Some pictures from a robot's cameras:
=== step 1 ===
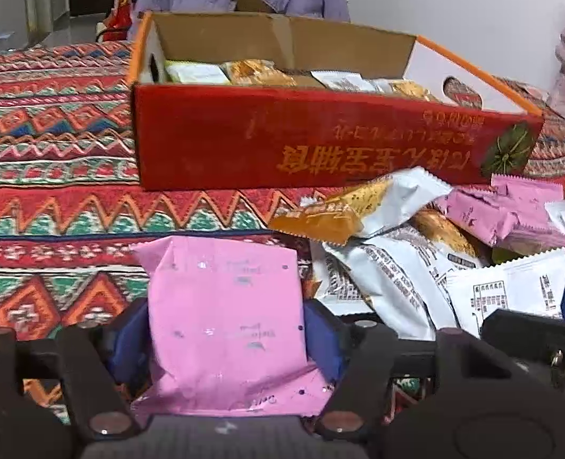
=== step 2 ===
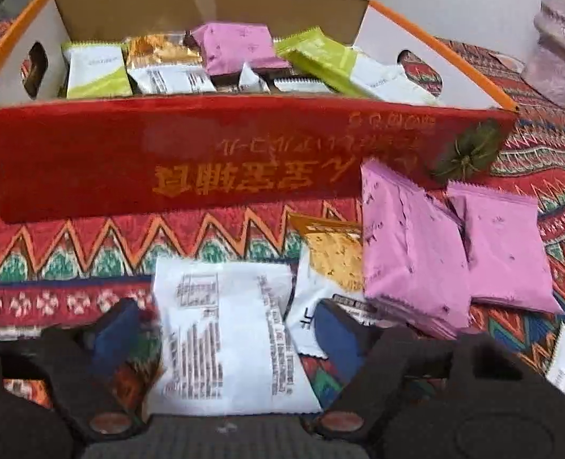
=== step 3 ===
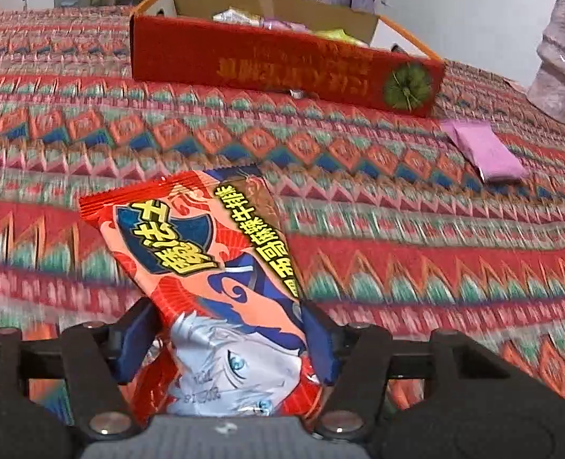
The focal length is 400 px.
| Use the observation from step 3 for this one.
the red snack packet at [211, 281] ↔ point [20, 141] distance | 22.1 cm |
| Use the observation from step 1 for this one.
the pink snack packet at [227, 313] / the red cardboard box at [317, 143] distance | 13.5 cm |
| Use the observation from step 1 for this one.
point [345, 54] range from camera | 42.8 cm |
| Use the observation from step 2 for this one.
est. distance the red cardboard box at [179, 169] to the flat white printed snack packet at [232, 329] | 8.0 cm |
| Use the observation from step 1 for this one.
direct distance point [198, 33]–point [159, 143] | 22.5 cm |
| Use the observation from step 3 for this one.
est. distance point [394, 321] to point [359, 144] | 18.1 cm |
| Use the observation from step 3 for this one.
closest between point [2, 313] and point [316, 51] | Point [2, 313] |
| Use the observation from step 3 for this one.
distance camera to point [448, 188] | 31.5 cm |
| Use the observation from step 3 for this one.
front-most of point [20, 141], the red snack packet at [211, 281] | The red snack packet at [211, 281] |
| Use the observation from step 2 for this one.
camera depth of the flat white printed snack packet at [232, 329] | 14.4 cm |
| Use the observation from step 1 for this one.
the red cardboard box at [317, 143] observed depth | 23.6 cm |
